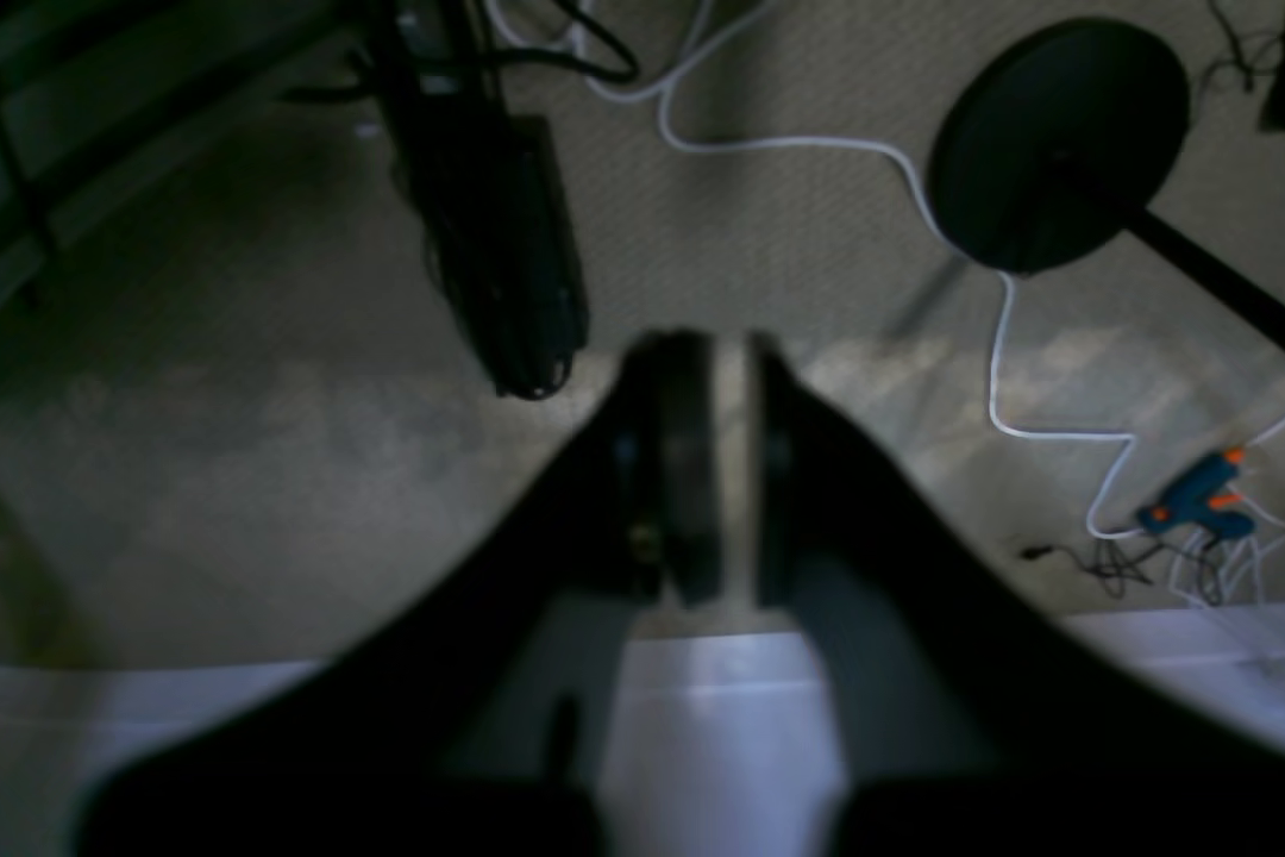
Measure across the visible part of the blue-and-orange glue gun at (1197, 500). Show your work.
Physical size ≈ 14.5 cm
Endpoints: (1140, 510), (1234, 494)
Size in the image = √((1234 − 1140)² + (510 − 494)²) = 95 px
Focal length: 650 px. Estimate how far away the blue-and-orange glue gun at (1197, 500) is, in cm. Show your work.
Distance = focal length × physical size ÷ size in the image = 650 × 14.5 ÷ 95 = 99.2 cm
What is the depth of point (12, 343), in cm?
61.8
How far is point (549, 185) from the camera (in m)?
0.531
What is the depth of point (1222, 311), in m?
0.751
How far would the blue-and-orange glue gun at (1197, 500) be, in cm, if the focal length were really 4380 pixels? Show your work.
Distance = focal length × physical size ÷ size in the image = 4380 × 14.5 ÷ 95 = 668.5 cm
